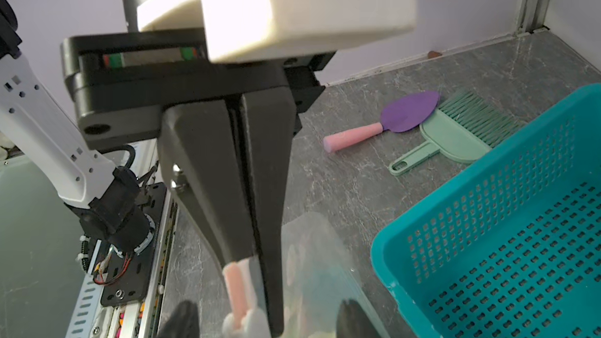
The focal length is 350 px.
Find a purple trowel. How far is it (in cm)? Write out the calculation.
Location: (413, 108)
Edges: (325, 149), (438, 99)
Size in pixels = √((438 − 325)² + (149 − 99)²) = 124 px
Physical size ≈ 21.1 cm
Depth = focal length × physical size ÷ size in pixels = 350 × 21.1 ÷ 124 = 59.6 cm
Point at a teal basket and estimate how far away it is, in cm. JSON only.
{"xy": [567, 273], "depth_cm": 37.5}
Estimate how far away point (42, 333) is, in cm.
51.9
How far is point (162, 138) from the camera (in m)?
0.122
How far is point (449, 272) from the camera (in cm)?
40.3
